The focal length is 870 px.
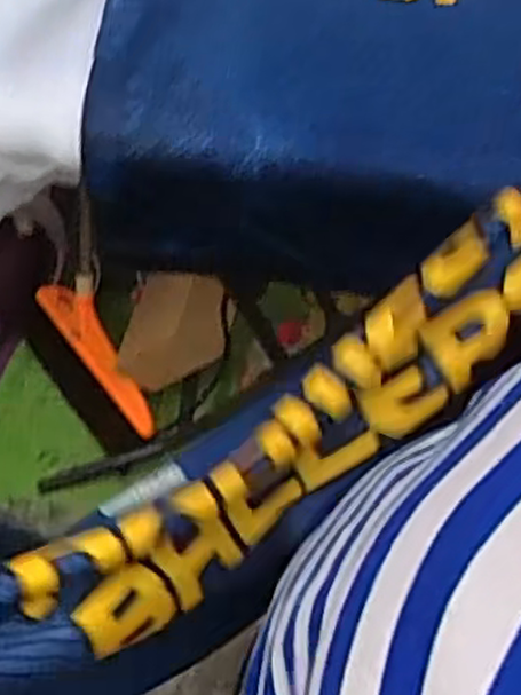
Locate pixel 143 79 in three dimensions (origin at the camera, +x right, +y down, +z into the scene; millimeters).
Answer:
(-98, -225, 704)

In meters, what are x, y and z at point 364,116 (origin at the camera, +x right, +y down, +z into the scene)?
(0.086, -0.194, 0.720)

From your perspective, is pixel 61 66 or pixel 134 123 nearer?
pixel 134 123

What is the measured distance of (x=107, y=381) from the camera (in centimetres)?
130.8

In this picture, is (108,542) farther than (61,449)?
No

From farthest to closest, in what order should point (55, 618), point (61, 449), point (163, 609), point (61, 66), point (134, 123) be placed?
point (61, 449), point (61, 66), point (134, 123), point (163, 609), point (55, 618)

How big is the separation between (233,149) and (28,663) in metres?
0.461

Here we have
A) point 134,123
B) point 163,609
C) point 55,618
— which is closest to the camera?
point 55,618

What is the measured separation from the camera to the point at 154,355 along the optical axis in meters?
1.169

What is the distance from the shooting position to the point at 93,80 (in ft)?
2.294

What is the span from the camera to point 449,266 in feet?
1.527

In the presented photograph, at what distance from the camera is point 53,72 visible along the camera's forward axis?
2.538 feet

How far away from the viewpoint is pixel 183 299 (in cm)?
104.8

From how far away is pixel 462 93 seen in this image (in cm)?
73.2

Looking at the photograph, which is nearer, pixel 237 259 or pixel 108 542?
pixel 108 542

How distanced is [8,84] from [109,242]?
0.176 metres

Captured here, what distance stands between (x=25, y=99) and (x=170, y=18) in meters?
0.152

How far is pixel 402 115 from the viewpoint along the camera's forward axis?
2.373ft

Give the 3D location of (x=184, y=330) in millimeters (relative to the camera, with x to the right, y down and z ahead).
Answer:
(-96, -23, 1089)

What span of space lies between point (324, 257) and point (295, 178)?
0.103 m

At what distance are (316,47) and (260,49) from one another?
0.167 feet

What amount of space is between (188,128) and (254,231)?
12.4 cm

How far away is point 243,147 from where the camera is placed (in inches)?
27.62
